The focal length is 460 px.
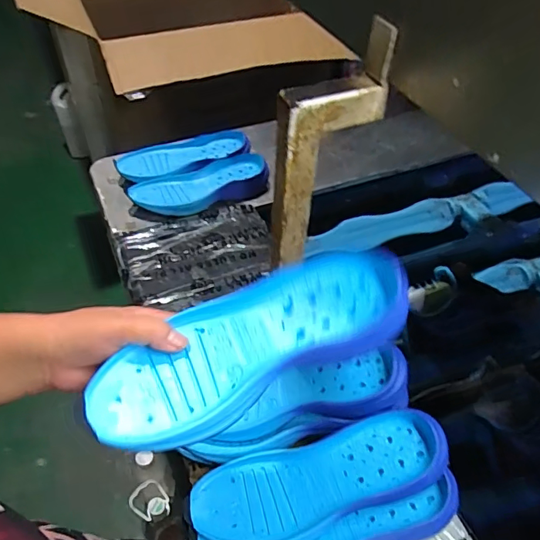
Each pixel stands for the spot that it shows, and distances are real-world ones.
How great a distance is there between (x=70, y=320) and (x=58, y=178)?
6.153ft

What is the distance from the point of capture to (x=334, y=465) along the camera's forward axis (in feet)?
1.35

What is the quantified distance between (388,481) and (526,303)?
0.45 m

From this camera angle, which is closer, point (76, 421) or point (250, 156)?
point (250, 156)

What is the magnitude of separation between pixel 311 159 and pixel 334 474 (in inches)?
10.81

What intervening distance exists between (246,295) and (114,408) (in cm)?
12.6

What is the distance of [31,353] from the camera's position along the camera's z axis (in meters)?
0.33

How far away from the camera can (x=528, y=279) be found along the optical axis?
78.2 cm

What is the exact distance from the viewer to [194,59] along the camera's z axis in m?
1.12

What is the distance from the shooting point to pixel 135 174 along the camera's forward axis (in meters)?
0.84

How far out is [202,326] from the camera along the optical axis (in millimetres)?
349

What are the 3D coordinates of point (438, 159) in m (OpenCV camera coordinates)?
(0.315, -0.196, 0.950)

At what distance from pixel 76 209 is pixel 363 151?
1.36 meters

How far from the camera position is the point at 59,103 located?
6.567ft

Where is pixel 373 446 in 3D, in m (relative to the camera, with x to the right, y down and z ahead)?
(0.096, 0.166, 0.415)

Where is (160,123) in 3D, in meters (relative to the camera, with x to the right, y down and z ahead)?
(-0.404, -0.511, 1.785)

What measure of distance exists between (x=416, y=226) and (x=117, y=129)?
53.56 inches

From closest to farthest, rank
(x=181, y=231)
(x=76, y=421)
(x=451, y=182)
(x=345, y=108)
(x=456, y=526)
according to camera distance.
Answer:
(x=345, y=108), (x=456, y=526), (x=181, y=231), (x=451, y=182), (x=76, y=421)

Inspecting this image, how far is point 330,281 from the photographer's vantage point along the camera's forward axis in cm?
34.6

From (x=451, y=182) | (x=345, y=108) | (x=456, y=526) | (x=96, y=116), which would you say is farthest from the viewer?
(x=96, y=116)

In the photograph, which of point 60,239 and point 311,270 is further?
point 60,239

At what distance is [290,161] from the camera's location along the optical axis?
1.248 feet

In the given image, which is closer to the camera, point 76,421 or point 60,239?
point 76,421
